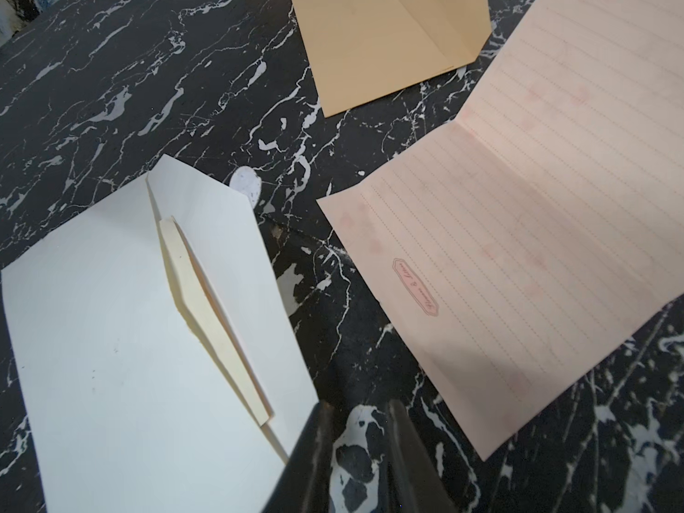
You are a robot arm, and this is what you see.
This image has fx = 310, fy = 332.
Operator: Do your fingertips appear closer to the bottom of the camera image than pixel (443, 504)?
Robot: No.
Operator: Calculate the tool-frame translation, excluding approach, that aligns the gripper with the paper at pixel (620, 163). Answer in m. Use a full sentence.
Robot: The alignment correction needed for the paper at pixel (620, 163) in the tool frame is 0.120 m to the right and 0.053 m up.
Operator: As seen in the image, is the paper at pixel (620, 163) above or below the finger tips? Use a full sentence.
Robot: In the image, the paper at pixel (620, 163) is above the finger tips.
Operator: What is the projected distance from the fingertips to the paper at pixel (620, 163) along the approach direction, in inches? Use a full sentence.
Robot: To be level with the paper at pixel (620, 163), the gripper must still advance 3.2 in.
